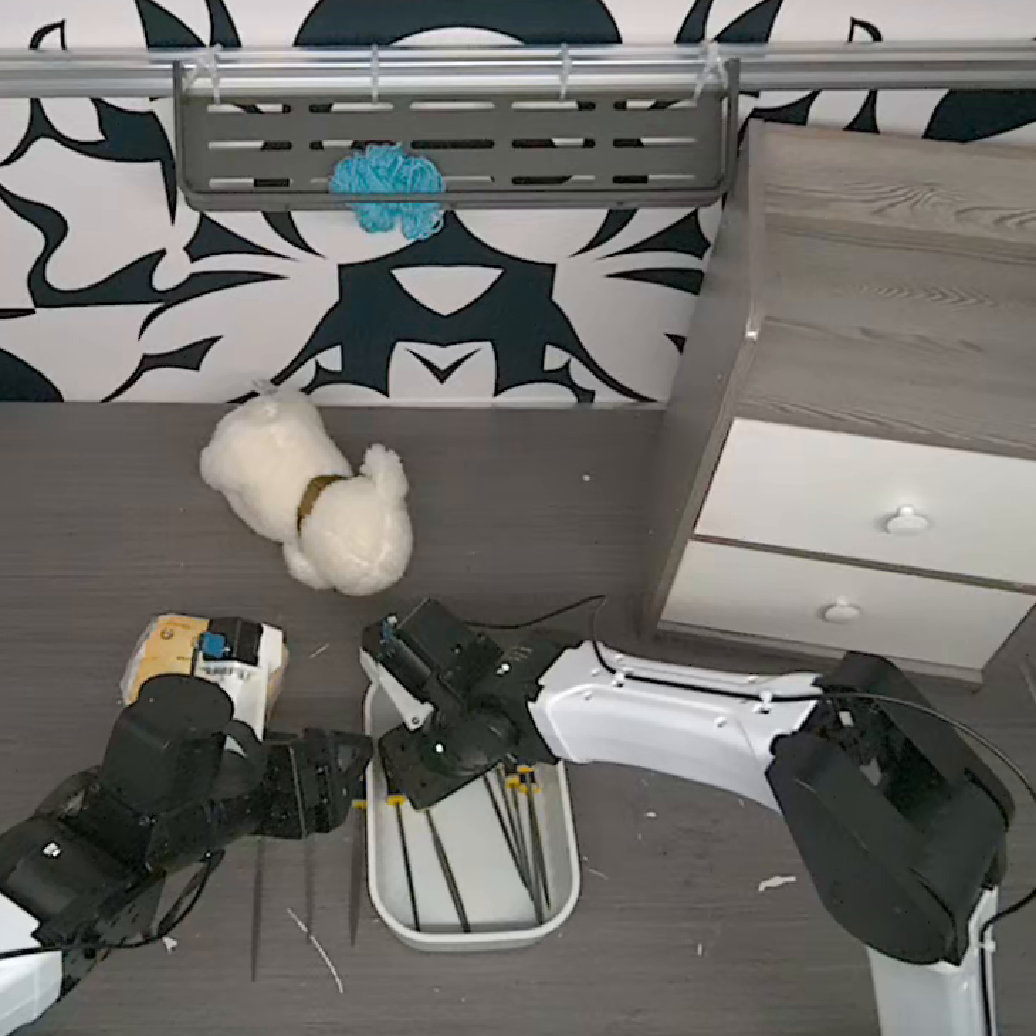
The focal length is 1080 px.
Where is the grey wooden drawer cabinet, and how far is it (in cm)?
(918, 381), 81.1 cm
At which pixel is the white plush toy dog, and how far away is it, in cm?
(345, 528), 101.7 cm
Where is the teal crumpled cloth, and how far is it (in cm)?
(396, 169), 92.0 cm
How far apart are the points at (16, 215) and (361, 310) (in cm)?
36.2
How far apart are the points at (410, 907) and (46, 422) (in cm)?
70.1
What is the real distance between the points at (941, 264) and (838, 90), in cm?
19.8
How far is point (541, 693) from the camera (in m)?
0.662
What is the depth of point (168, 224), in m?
1.081
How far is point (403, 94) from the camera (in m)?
0.948
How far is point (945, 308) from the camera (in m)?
0.867
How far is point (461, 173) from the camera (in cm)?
96.2
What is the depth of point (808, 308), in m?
0.880
